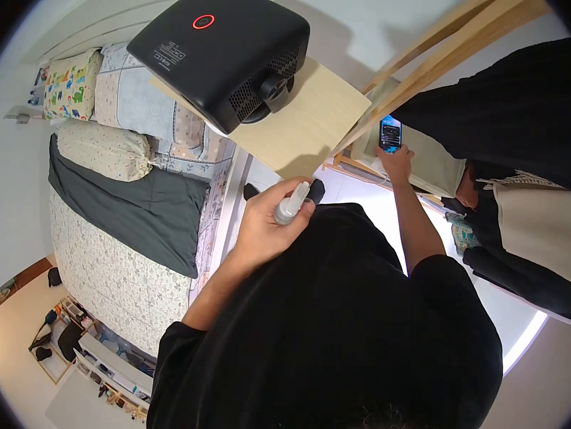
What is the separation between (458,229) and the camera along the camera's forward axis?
30.80 inches

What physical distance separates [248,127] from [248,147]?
3.3 cm

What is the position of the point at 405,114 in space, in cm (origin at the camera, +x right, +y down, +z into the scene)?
(23.6, -20.4, 35.8)

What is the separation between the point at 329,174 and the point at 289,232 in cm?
110.7

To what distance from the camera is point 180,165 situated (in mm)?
820

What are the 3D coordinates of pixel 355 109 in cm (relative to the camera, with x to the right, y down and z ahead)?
(11.4, -17.3, 31.8)

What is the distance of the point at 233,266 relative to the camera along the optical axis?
0.309 m

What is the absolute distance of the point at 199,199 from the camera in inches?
32.21

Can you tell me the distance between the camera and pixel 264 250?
295 millimetres

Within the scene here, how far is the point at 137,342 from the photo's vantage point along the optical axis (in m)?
1.106

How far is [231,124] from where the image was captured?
24.7 cm

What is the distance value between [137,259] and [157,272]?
0.436ft

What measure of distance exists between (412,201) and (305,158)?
0.915 feet

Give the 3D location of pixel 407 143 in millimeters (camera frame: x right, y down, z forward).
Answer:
(451, -270, 695)

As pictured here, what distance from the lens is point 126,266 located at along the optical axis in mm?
967

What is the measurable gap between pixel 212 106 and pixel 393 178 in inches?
18.26

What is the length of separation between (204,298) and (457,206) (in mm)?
935

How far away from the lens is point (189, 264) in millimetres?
913
